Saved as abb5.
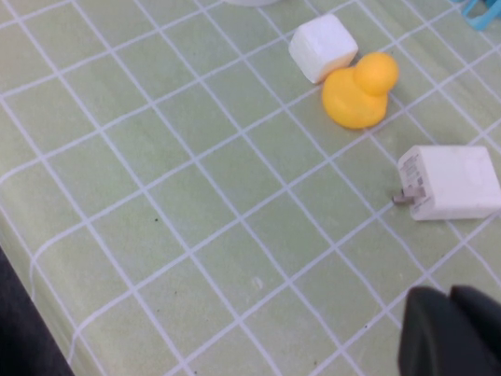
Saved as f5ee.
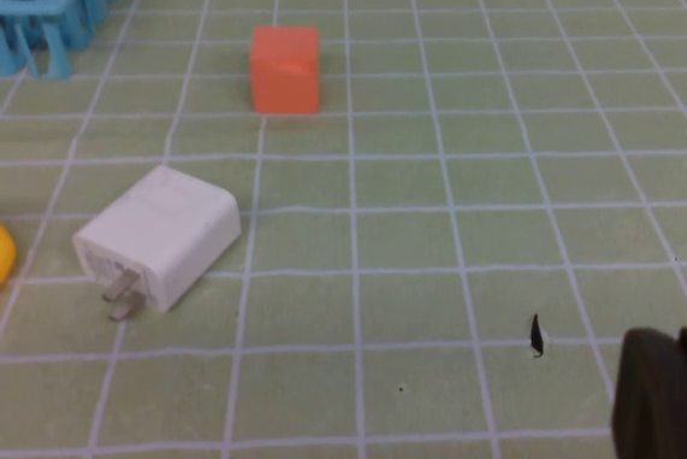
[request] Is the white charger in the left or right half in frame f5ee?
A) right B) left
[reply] B) left
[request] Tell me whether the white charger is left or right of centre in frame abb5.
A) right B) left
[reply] A) right
